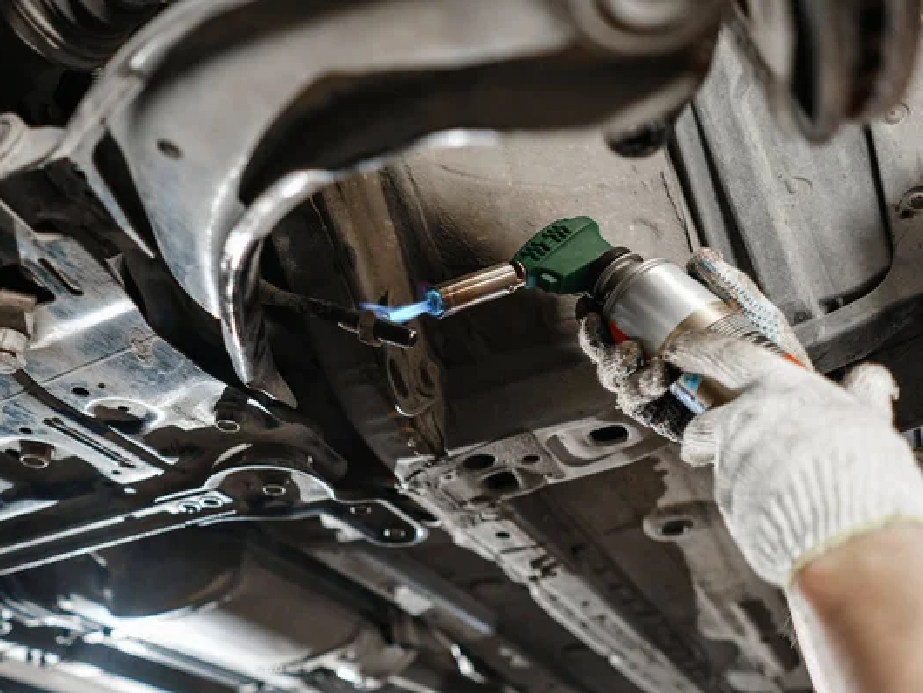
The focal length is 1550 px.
<question>The propane torch near (615,291) less wide than 0.44 feet?</question>
<answer>Yes.</answer>
<question>Give me the depth of the metal gas canister near (669,316). [feet] Round it.</question>
<answer>~4 feet.</answer>
<question>0.4 feet of clearance, enough for the metal gas canister near (669,316)?</question>
<answer>Yes.</answer>
